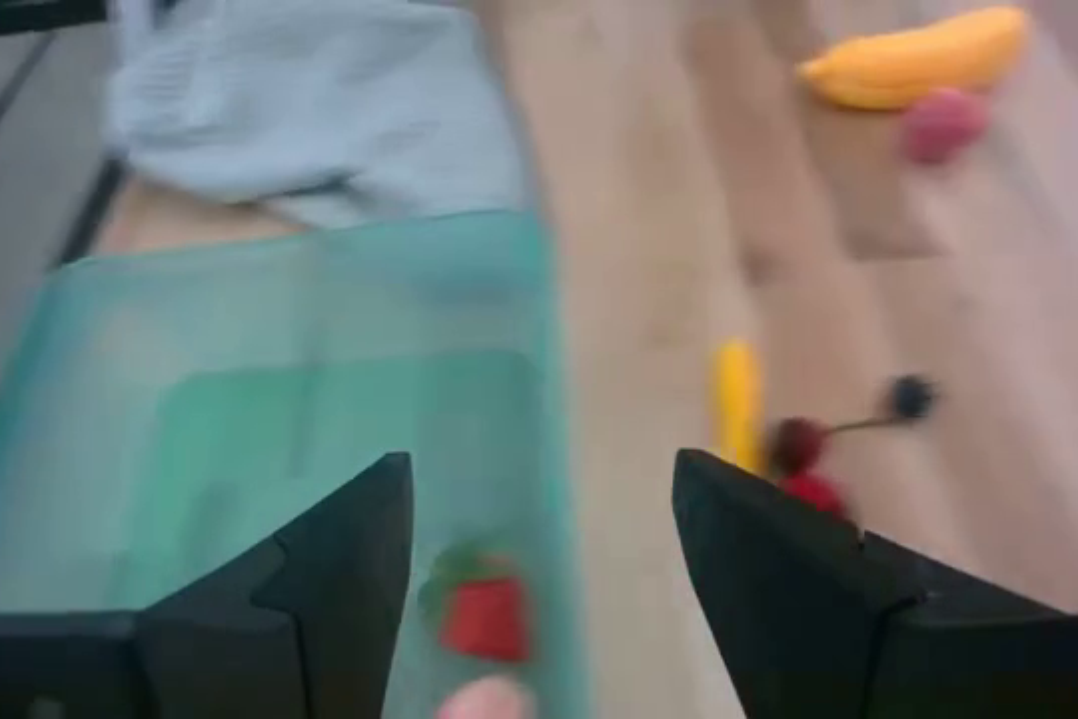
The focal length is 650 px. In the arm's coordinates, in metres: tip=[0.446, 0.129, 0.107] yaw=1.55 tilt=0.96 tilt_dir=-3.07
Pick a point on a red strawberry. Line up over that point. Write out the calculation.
Red strawberry: at (486, 616)
Going straight down, the gripper lands at: (561, 629)
Offset right in the image ≈ -0.021 m
Offset up in the image ≈ 0.000 m
Image right, in the arm's axes = (cos(yaw), sin(yaw)) = (cos(1.55), sin(1.55)) = (0.021, 1.000)
Image up, in the arm's axes = (-sin(yaw), cos(yaw)) = (-1.000, 0.021)
Move = offset right × image right + offset up × image up = -0.021 × (0.021, 1.000) + 0.000 × (-1.000, 0.021) = (0.000, -0.021) m
New position = tip + move = (0.446, 0.129) + (0.000, -0.021) = (0.446, 0.108) m
Distance to move = √(0.000² + (-0.021)²) = 0.021 m
Lined up before moving (within 0.02 m)? 0.021 ≥ 0.02, so no
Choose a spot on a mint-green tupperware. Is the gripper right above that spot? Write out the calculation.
Mint-green tupperware: at (222, 402)
Going straight down, the gripper lands at: (561, 629)
Offset right in the image ≈ -0.138 m
Offset up in the image ≈ 0.094 m
Image right, in the arm's axes = (cos(yaw), sin(yaw)) = (cos(1.55), sin(1.55)) = (0.021, 1.000)
Image up, in the arm's axes = (-sin(yaw), cos(yaw)) = (-1.000, 0.021)
Move = offset right × image right + offset up × image up = -0.138 × (0.021, 1.000) + 0.094 × (-1.000, 0.021) = (-0.097, -0.136) m
New position = tip + move = (0.446, 0.129) + (-0.097, -0.136) = (0.349, -0.007) m
Distance to move = √((-0.097)² + (-0.136)²) = 0.167 m
Lined up (within 0.02 m)? 0.167 ≥ 0.02, so no
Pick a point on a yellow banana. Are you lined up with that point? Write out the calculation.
Yellow banana: at (911, 58)
Going straight down, the gripper lands at: (561, 629)
Offset right in the image ≈ 0.175 m
Offset up in the image ≈ 0.237 m
Image right, in the arm's axes = (cos(yaw), sin(yaw)) = (cos(1.55), sin(1.55)) = (0.021, 1.000)
Image up, in the arm's axes = (-sin(yaw), cos(yaw)) = (-1.000, 0.021)
Move = offset right × image right + offset up × image up = 0.175 × (0.021, 1.000) + 0.237 × (-1.000, 0.021) = (-0.233, 0.180) m
New position = tip + move = (0.446, 0.129) + (-0.233, 0.180) = (0.213, 0.309) m
Distance to move = √((-0.233)² + 0.180²) = 0.294 m
Lined up (within 0.02 m)? 0.294 ≥ 0.02, so no
